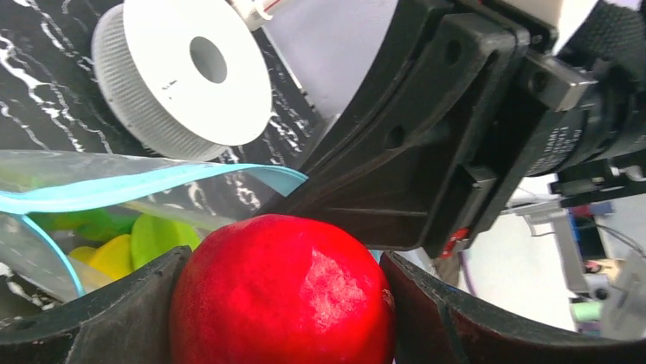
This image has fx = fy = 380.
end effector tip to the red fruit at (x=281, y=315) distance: 2.1in
